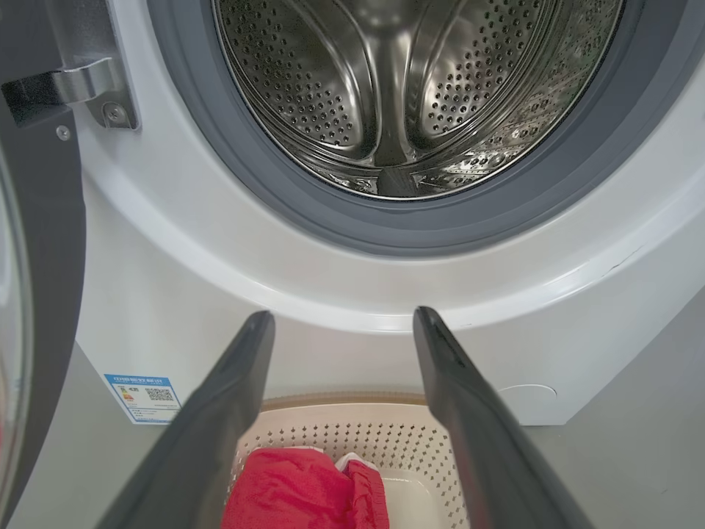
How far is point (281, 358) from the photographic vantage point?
1.103 feet

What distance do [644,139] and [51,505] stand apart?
627 millimetres

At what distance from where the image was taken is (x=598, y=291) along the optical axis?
1.000 feet

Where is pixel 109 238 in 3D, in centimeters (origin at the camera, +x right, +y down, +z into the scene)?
(-16.1, -1.7, 23.8)

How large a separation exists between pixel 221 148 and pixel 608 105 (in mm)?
252

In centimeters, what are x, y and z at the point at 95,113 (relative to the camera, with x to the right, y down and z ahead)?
(-14.3, -8.4, 19.5)

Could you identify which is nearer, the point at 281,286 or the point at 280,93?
the point at 281,286

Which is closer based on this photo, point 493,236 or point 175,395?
point 493,236

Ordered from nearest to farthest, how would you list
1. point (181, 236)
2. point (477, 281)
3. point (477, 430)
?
point (477, 430)
point (181, 236)
point (477, 281)

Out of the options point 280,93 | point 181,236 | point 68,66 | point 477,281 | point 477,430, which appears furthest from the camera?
point 280,93

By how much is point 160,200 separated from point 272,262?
0.088 meters

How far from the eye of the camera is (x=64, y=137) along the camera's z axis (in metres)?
0.167

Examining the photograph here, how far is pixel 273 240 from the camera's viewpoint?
0.268m

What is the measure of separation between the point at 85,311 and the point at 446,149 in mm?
472

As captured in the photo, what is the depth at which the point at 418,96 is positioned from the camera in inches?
19.44

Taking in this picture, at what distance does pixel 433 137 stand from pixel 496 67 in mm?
119

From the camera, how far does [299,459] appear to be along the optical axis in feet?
1.126

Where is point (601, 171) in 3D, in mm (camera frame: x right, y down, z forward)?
(172, -64, 246)

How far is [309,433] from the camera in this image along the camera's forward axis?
0.375m

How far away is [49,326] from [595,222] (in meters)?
0.358

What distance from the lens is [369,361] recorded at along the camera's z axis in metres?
0.350

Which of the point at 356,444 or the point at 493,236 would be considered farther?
the point at 356,444

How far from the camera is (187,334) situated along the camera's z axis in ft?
1.018
